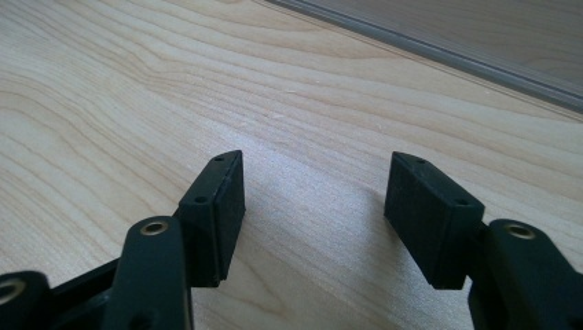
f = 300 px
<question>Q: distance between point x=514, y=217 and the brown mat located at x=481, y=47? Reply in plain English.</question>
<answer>My estimate is 9.2 centimeters.</answer>
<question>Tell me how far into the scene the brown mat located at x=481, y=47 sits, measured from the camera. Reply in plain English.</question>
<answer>About 14.9 centimeters.</answer>
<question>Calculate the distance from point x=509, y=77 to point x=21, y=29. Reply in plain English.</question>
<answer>My estimate is 24.8 centimeters.</answer>
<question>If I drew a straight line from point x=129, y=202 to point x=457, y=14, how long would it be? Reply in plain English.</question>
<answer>Approximately 18.8 centimeters.</answer>
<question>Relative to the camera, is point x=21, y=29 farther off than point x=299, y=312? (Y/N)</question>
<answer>Y.</answer>
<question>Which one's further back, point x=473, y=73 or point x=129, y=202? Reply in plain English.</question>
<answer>Point x=473, y=73 is deeper.</answer>
